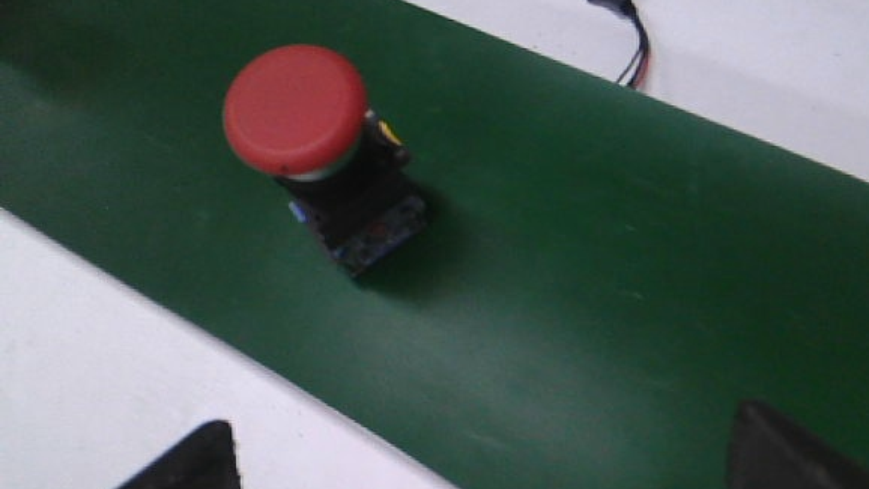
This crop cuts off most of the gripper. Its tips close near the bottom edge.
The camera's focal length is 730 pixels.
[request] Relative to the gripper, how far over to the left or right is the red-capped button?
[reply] Should be 0.047 metres to the left.
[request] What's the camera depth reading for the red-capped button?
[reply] About 0.183 metres from the camera.
